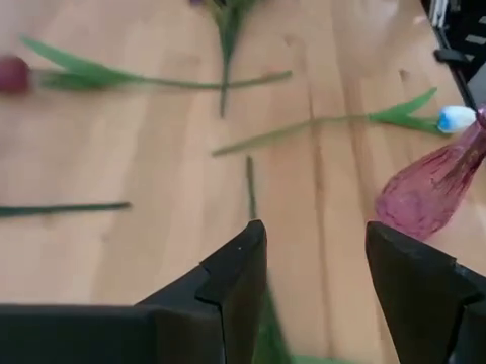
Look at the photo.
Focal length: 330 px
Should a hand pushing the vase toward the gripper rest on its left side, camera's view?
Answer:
No
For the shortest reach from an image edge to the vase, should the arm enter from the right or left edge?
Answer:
Right
